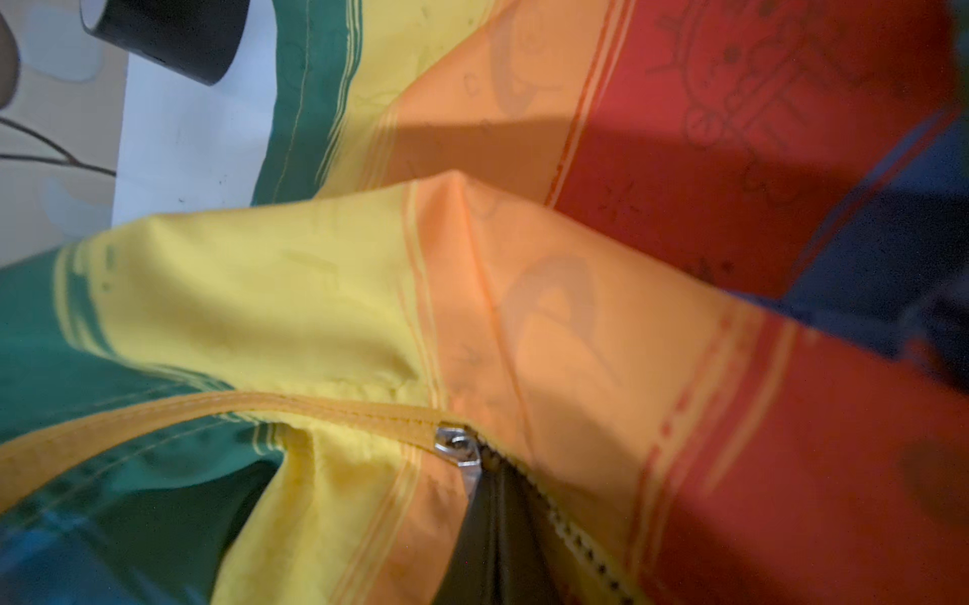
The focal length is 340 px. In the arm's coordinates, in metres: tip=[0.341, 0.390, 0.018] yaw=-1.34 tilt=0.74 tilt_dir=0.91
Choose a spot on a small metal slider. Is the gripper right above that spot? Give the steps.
Small metal slider: at (455, 444)
Where the gripper would land: (508, 473)
Error right in the picture ~ -0.009 m
Error up in the picture ~ 0.011 m
Picture right, in the arm's axes = (cos(yaw), sin(yaw)) = (cos(-1.34), sin(-1.34)) = (0.229, -0.973)
Picture up, in the arm's axes = (-sin(yaw), cos(yaw)) = (0.973, 0.229)
Move = error right * picture right + error up * picture up = -0.009 * (0.229, -0.973) + 0.011 * (0.973, 0.229) = (0.009, 0.011) m
Goal = tip + move = (0.341, 0.390) + (0.009, 0.011) = (0.350, 0.401) m
Length of the move = sqrt(0.009**2 + 0.011**2) = 0.014 m
Lined up (within 0.02 m)? 0.014 < 0.02, so yes
